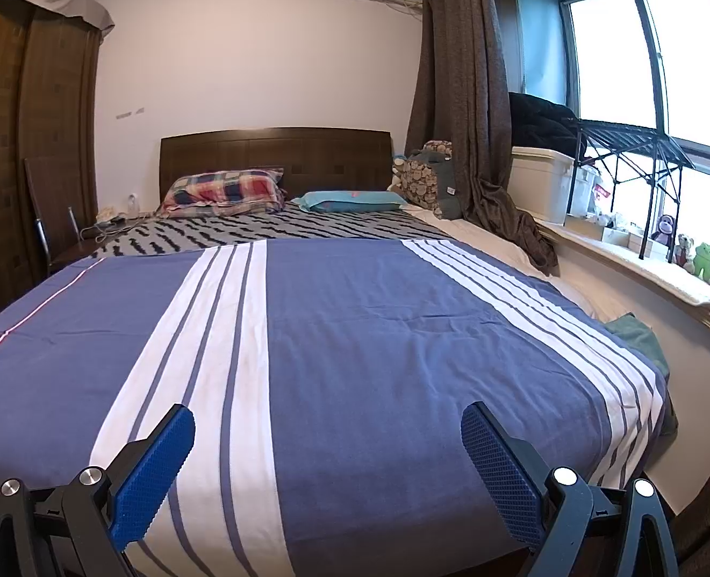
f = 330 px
Can you tell me whether the surface at [303, 42] or the surface at [197, 232] is closer to the camera?
The surface at [197, 232].
What is the true 3D distance from the surface at [599, 205] to the surface at [107, 218]?
2.90 m.
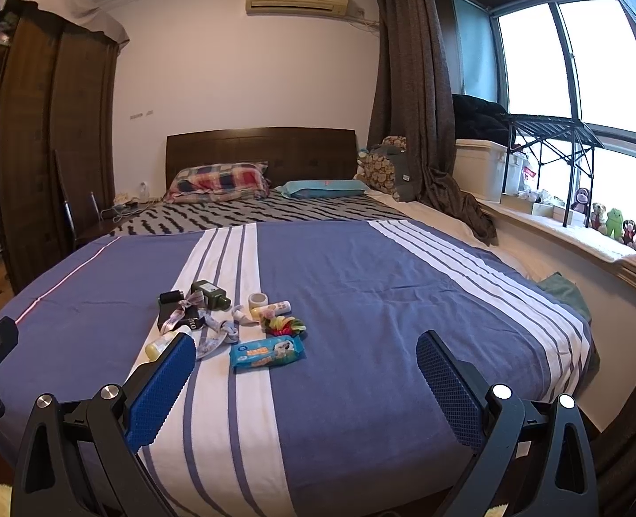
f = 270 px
Can you tell me whether the surface at [185, 298] or the surface at [320, 84] is closer to the camera?
The surface at [185, 298].
What is the true 3D distance from the surface at [320, 84] to the surface at [321, 164]?
0.67 m.
